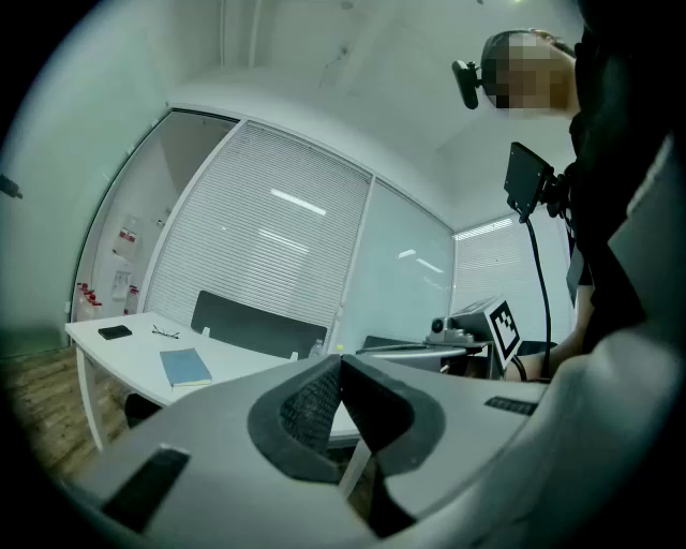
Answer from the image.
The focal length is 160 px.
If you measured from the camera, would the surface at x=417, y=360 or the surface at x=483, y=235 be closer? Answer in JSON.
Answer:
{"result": "surface at x=417, y=360"}
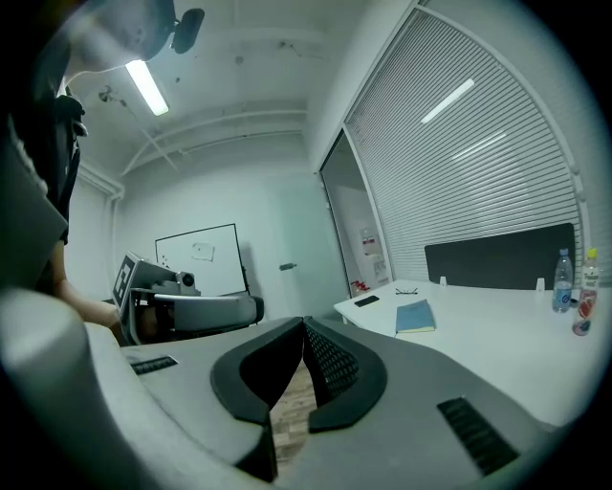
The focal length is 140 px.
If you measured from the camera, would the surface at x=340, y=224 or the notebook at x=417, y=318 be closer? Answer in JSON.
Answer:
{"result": "notebook at x=417, y=318"}
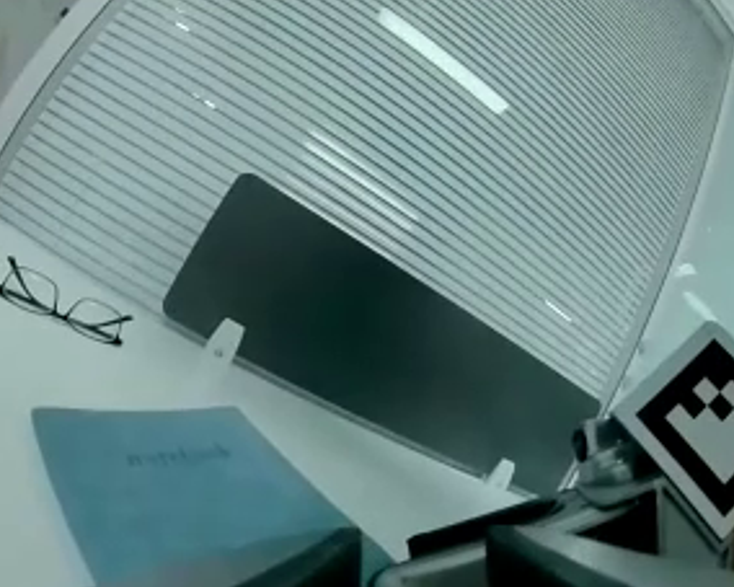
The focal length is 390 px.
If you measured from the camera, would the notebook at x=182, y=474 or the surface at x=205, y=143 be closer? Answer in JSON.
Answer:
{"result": "notebook at x=182, y=474"}
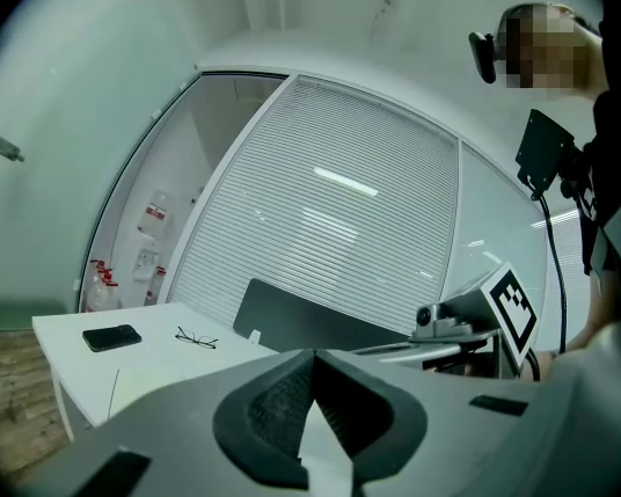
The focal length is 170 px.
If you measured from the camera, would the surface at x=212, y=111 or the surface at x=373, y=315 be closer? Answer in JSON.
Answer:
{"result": "surface at x=373, y=315"}
